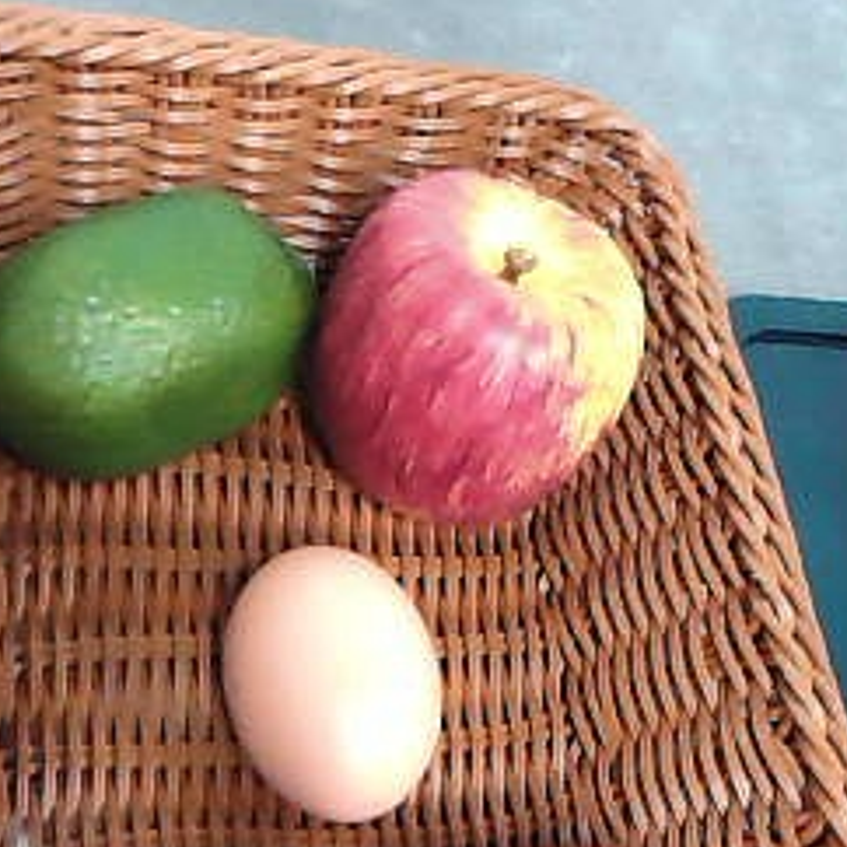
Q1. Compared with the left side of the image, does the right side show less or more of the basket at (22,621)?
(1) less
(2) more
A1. 1

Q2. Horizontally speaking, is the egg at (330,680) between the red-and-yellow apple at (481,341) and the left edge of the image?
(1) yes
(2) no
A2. 1

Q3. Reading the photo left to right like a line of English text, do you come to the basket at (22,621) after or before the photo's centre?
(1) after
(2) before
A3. 2

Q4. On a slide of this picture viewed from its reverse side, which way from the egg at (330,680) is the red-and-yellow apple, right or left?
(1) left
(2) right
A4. 1

